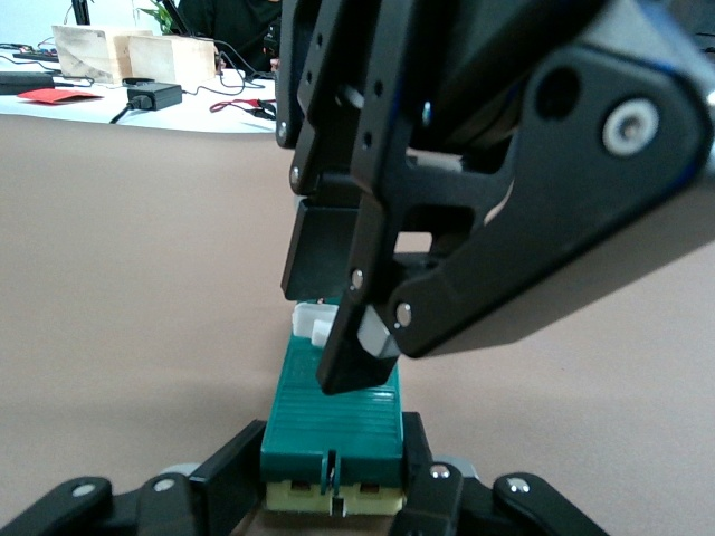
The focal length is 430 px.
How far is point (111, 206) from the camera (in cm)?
33.3
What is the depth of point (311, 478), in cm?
12.4
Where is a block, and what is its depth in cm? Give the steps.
Position in the image: (180, 60)
Endpoints: (132, 60), (213, 60)
Apparent size = 213 - 132 = 81 px
Actual size ≈ 17.2 cm
Depth = focal length · actual size / apparent size = 430 · 17.2 / 81 = 91.3 cm
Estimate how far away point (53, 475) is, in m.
0.140
